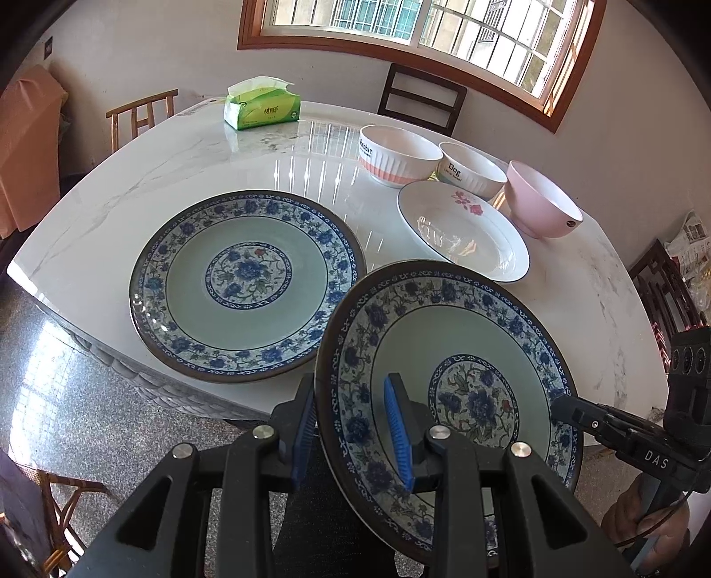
The camera's distance to the spot at pixel (505, 464) comes out to 6 cm.
The camera's distance to the spot at pixel (367, 520) comes out to 8 cm.
The camera's distance to the spot at pixel (500, 452) comes out to 7 cm.
The camera's distance to the spot at pixel (525, 158) comes out to 101 cm.
The camera's distance to the spot at pixel (229, 157) comes out to 33 cm.
The camera's distance to the spot at pixel (301, 177) comes out to 32 cm.
